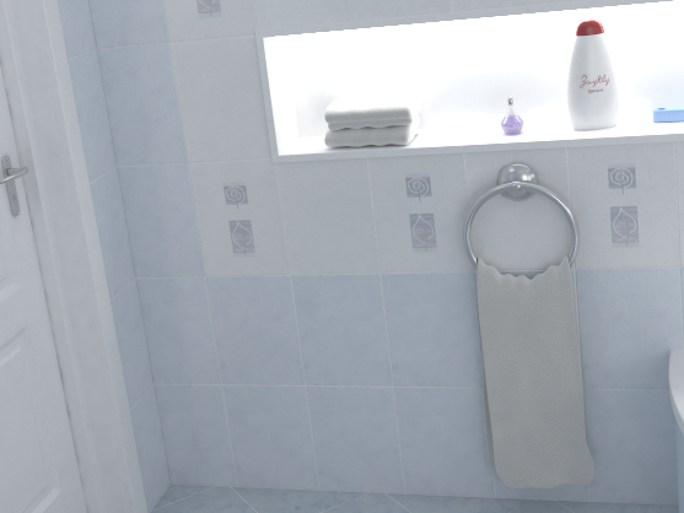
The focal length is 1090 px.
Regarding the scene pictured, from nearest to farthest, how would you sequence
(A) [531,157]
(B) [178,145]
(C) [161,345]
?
(A) [531,157]
(B) [178,145]
(C) [161,345]

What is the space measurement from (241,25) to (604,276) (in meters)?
1.13

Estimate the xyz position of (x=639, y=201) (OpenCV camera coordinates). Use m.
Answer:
(0.73, -0.14, 2.71)

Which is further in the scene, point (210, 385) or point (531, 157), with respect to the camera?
point (210, 385)

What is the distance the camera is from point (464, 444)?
10.0 feet

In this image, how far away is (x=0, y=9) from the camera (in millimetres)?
2605

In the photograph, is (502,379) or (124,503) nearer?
(502,379)

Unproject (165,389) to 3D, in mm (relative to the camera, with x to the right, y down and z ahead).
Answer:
(-522, 392, 3230)

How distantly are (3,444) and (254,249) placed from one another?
83 cm

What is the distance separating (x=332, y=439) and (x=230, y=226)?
0.68 m

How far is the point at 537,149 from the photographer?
2.72 meters

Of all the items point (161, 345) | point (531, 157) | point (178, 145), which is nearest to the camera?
point (531, 157)

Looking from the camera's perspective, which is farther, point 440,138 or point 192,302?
point 192,302

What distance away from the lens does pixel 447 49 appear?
9.45ft

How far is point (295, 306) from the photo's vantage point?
3035 mm

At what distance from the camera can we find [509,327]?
2831mm

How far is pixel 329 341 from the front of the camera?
3.05 meters

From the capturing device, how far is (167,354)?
319 cm

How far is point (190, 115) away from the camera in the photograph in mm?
2914

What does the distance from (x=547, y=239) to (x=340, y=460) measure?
896 millimetres

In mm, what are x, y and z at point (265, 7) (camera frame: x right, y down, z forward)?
(-196, -640, 2762)

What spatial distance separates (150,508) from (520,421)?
1104mm

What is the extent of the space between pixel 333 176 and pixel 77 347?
0.83m
